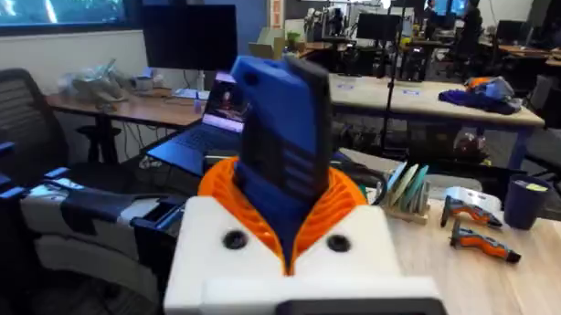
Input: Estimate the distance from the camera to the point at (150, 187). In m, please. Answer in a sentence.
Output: The point at (150, 187) has a depth from the camera of 2.42 metres.
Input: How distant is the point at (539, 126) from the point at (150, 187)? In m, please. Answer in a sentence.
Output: Taking depth into account, the point at (150, 187) and the point at (539, 126) are 2.58 metres apart.
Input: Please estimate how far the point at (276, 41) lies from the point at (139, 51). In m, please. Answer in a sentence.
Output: The point at (276, 41) and the point at (139, 51) sit about 1.21 metres from each other.
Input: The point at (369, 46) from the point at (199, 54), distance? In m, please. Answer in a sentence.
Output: The 3D distance between the point at (369, 46) and the point at (199, 54) comes to 2.80 metres.
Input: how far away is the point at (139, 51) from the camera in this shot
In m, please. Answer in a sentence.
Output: The distance from the camera to the point at (139, 51) comes out to 2.79 metres.
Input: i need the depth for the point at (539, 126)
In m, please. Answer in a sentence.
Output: Measured from the camera, the point at (539, 126) is 2.02 metres away.
